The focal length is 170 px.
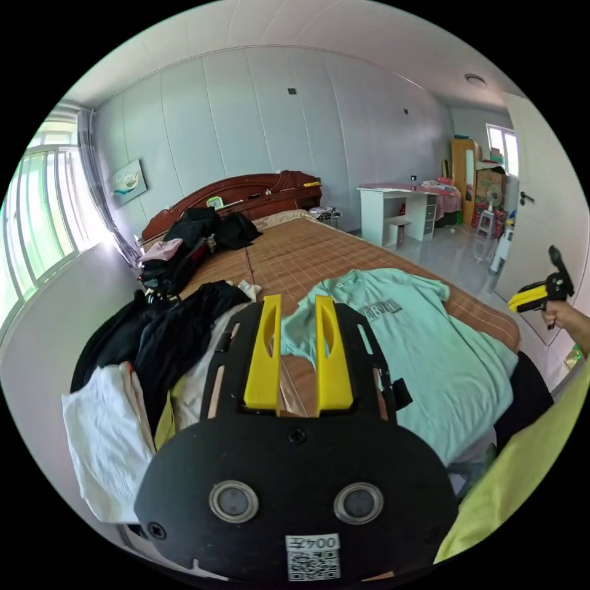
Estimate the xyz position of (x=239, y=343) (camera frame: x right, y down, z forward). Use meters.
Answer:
(-0.029, 0.021, 0.084)

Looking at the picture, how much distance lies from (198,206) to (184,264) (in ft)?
3.188

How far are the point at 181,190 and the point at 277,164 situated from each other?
1.124m

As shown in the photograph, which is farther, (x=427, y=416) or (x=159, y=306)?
(x=159, y=306)

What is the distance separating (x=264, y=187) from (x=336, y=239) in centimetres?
120.2

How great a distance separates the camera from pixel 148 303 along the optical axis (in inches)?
24.40

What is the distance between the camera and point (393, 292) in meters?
0.581

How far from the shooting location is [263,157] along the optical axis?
1538 millimetres

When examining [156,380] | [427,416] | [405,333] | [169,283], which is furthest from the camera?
[169,283]

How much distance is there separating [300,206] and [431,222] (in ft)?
6.300

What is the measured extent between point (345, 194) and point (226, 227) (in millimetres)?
1703

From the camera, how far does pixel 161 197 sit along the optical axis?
1379mm

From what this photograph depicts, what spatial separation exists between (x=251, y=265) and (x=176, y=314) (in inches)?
23.25

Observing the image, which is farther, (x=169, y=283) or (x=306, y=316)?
(x=169, y=283)

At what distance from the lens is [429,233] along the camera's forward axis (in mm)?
2023

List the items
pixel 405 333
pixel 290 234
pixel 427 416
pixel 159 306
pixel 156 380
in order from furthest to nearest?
1. pixel 290 234
2. pixel 159 306
3. pixel 405 333
4. pixel 156 380
5. pixel 427 416

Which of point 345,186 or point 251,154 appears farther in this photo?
point 345,186

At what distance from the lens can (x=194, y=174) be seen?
1.395 meters

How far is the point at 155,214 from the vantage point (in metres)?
1.443

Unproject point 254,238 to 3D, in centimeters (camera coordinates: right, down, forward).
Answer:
(-37.6, -53.9, 142.8)

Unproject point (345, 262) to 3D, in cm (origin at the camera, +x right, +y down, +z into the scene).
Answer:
(23.4, -19.0, 82.1)

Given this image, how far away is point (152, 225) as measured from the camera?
4.729 feet

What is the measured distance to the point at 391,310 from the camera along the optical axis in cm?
51.6
